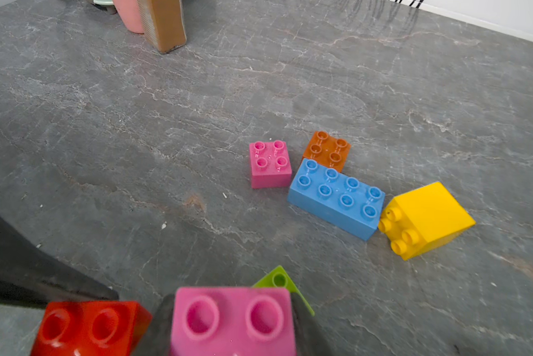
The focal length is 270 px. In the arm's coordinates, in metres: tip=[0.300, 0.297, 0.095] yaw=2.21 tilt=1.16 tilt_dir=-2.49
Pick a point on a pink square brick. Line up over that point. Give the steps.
Pink square brick: at (232, 341)
Going straight down, the gripper lands at: (232, 307)
Error right in the picture ≈ 0.001 m
Error up in the picture ≈ -0.012 m
Picture right, in the arm's axes = (cos(yaw), sin(yaw)) = (cos(2.21), sin(2.21)) = (-0.597, 0.803)
Picture up, in the arm's axes = (-sin(yaw), cos(yaw)) = (-0.803, -0.597)
Move = error right · picture right + error up · picture up = 0.001 · (-0.597, 0.803) + (-0.012) · (-0.803, -0.597) = (0.009, 0.008) m
Target = tip + move = (0.300, 0.297) + (0.009, 0.008) = (0.309, 0.305) m
Distance to move = √(0.009² + 0.008²) = 0.012 m
Already lined up (within 0.02 m)? 0.012 < 0.02, so yes
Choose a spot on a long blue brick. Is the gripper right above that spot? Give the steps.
Long blue brick: at (337, 197)
Going straight down, the gripper lands at: (232, 307)
Error right in the picture ≈ 0.076 m
Error up in the picture ≈ 0.083 m
Picture right, in the arm's axes = (cos(yaw), sin(yaw)) = (cos(2.21), sin(2.21)) = (-0.597, 0.803)
Picture up, in the arm's axes = (-sin(yaw), cos(yaw)) = (-0.803, -0.597)
Move = error right · picture right + error up · picture up = 0.076 · (-0.597, 0.803) + 0.083 · (-0.803, -0.597) = (-0.112, 0.011) m
Target = tip + move = (0.300, 0.297) + (-0.112, 0.011) = (0.188, 0.308) m
Distance to move = √((-0.112)² + 0.011²) = 0.113 m
Lined up (within 0.02 m)? 0.113 ≥ 0.02, so no
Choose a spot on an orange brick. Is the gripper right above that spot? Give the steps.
Orange brick: at (327, 149)
Going straight down, the gripper lands at: (232, 307)
Error right in the picture ≈ 0.077 m
Error up in the picture ≈ 0.127 m
Picture right, in the arm's axes = (cos(yaw), sin(yaw)) = (cos(2.21), sin(2.21)) = (-0.597, 0.803)
Picture up, in the arm's axes = (-sin(yaw), cos(yaw)) = (-0.803, -0.597)
Move = error right · picture right + error up · picture up = 0.077 · (-0.597, 0.803) + 0.127 · (-0.803, -0.597) = (-0.148, -0.014) m
Target = tip + move = (0.300, 0.297) + (-0.148, -0.014) = (0.152, 0.283) m
Distance to move = √((-0.148)² + (-0.014)²) = 0.149 m
Lined up (within 0.02 m)? 0.149 ≥ 0.02, so no
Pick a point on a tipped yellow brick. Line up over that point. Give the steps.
Tipped yellow brick: at (426, 218)
Going straight down, the gripper lands at: (232, 307)
Error right in the picture ≈ 0.125 m
Error up in the picture ≈ 0.062 m
Picture right, in the arm's axes = (cos(yaw), sin(yaw)) = (cos(2.21), sin(2.21)) = (-0.597, 0.803)
Picture up, in the arm's axes = (-sin(yaw), cos(yaw)) = (-0.803, -0.597)
Move = error right · picture right + error up · picture up = 0.125 · (-0.597, 0.803) + 0.062 · (-0.803, -0.597) = (-0.124, 0.063) m
Target = tip + move = (0.300, 0.297) + (-0.124, 0.063) = (0.176, 0.360) m
Distance to move = √((-0.124)² + 0.063²) = 0.139 m
Already lined up (within 0.02 m)? 0.139 ≥ 0.02, so no
